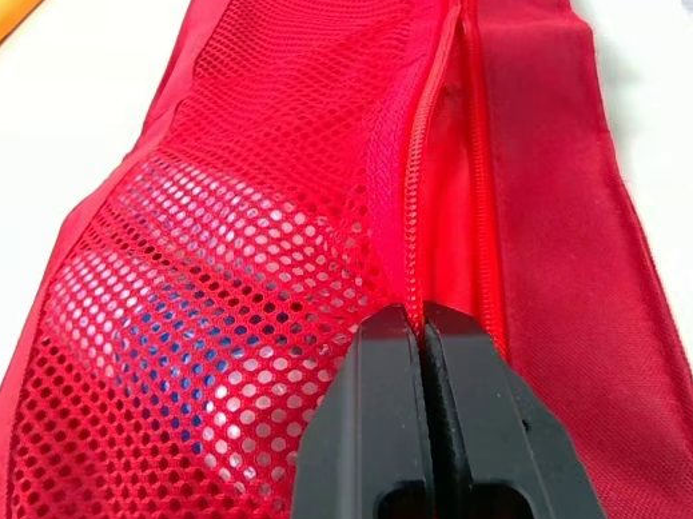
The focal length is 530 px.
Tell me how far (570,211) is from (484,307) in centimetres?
3.9

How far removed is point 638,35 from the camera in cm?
16.1

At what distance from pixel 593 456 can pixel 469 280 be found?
4.4 centimetres

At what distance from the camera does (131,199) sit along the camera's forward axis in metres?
0.153

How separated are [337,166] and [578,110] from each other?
0.072 metres

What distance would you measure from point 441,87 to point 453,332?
9.1 cm

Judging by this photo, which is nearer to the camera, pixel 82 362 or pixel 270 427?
pixel 270 427

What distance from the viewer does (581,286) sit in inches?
4.66

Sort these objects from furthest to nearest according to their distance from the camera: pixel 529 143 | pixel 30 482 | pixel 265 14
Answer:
pixel 265 14, pixel 529 143, pixel 30 482

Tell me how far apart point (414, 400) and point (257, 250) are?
71mm

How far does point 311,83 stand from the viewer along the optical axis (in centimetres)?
16.9

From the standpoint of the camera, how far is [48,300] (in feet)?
0.462

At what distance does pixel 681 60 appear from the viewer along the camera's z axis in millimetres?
151

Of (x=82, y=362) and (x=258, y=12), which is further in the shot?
(x=258, y=12)

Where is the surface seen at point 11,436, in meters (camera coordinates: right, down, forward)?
(-0.077, 0.041, 0.121)

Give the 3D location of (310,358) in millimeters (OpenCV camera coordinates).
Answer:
(-7, 20, 108)

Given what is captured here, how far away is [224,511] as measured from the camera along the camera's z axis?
9.9 centimetres

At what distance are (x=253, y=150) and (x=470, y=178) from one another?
6.4 centimetres

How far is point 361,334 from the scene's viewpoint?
8.3 cm

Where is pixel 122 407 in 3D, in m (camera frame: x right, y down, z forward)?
(-0.051, 0.034, 0.120)

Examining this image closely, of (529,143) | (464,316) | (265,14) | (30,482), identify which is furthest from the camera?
(265,14)

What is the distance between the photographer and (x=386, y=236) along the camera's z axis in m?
0.114
